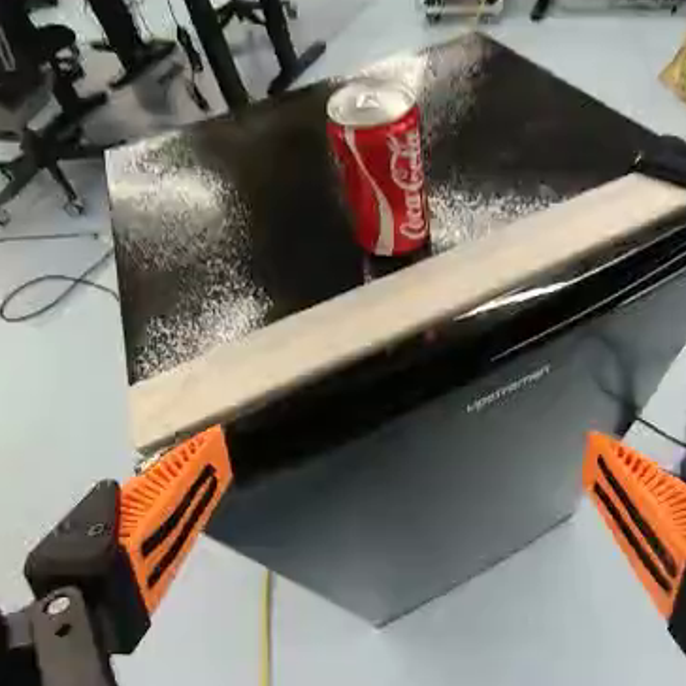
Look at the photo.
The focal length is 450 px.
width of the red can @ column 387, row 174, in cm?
5.5 cm
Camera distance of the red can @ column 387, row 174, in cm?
28.4 cm
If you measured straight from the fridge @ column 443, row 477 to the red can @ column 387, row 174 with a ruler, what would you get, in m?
0.267 m
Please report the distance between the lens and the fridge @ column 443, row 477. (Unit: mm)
413 mm
